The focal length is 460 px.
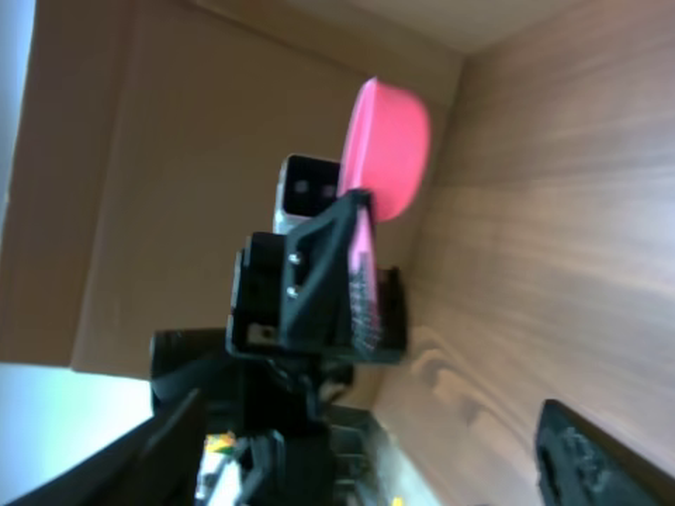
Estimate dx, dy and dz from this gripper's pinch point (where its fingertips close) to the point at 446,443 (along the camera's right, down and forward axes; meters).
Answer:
(0.174, 0.279, 0.643)

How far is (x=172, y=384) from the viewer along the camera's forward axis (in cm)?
28.9

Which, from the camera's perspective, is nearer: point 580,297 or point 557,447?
point 557,447

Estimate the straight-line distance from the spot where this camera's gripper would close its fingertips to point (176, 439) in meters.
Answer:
0.037

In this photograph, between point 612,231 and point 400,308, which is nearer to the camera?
point 400,308

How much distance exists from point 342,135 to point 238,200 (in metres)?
0.239

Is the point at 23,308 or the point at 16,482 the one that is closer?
the point at 23,308

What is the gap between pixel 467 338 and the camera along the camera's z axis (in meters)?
0.740

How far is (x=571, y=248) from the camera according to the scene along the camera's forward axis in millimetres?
569

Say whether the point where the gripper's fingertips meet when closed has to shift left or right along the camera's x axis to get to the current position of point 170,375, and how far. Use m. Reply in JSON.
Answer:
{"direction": "left", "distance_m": 0.109}

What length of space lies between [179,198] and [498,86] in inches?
24.41

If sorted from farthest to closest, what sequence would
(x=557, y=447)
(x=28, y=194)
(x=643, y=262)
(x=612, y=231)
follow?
(x=28, y=194) → (x=612, y=231) → (x=643, y=262) → (x=557, y=447)

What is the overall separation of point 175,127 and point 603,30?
2.300 ft

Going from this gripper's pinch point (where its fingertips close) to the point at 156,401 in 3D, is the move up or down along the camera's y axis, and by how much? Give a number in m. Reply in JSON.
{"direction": "down", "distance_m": 0.057}

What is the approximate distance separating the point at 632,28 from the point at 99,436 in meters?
2.500

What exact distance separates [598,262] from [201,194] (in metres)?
0.675

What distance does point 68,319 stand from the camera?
2.852 ft

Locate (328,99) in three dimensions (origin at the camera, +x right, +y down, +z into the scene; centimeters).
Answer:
(-1.5, -29.8, 88.4)

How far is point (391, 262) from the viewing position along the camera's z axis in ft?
3.243

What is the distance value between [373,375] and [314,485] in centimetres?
70.5

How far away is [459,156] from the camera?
883mm

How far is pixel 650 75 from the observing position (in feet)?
1.660

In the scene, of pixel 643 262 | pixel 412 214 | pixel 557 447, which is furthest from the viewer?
pixel 412 214

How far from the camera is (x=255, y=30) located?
829mm

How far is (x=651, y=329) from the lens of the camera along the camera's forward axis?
44.6 cm

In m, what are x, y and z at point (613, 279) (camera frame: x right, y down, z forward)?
(0.320, 0.030, 0.501)

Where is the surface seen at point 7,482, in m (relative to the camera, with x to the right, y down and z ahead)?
(-1.491, 1.046, 2.180)
